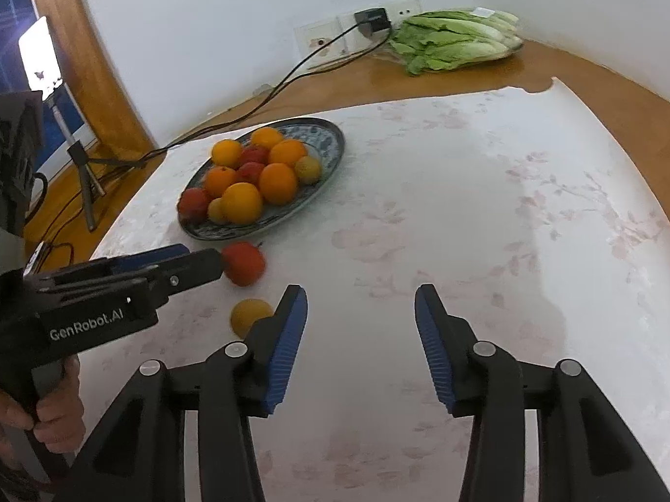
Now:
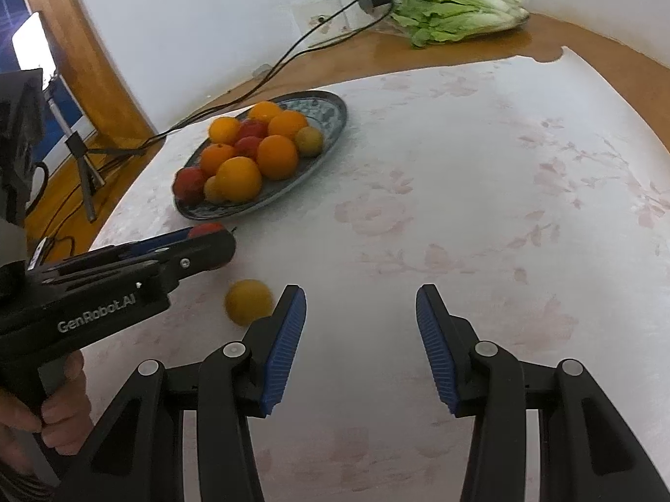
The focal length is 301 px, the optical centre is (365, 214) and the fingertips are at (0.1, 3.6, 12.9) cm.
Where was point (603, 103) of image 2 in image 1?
[588, 136]
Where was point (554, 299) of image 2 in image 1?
[528, 323]
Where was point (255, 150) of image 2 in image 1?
[257, 176]
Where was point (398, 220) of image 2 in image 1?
[390, 248]
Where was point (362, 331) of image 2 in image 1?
[357, 345]
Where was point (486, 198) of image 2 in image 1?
[471, 229]
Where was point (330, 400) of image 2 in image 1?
[328, 406]
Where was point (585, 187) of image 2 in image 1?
[563, 219]
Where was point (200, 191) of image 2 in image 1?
[204, 212]
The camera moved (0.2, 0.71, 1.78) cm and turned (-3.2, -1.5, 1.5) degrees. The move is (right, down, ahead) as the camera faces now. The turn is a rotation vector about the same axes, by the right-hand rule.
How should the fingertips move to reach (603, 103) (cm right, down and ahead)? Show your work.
Match in image 1: (588, 136)
Lens distortion: too large to triangulate
Depth ≈ 18.3 cm
Right of the camera ≈ 20.3 cm
Down from the camera ≈ -9.5 cm
Offset = (right, down, depth) − fingertips = (20.3, -9.5, 18.3) − (0.1, 3.6, 12.9) = (20.2, -13.1, 5.4) cm
Is that point where the fingertips would close? no
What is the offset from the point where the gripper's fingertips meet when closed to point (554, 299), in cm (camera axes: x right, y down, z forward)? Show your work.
Match in image 1: (528, 323)
Lens distortion: too large to triangulate
Depth ≈ 11.5 cm
Right of the camera ≈ 8.7 cm
Down from the camera ≈ 3.9 cm
Offset = (right, down, depth) − fingertips = (8.7, 3.9, 11.5) − (0.1, 3.6, 12.9) = (8.6, 0.3, -1.4) cm
Is that point where the fingertips would close? no
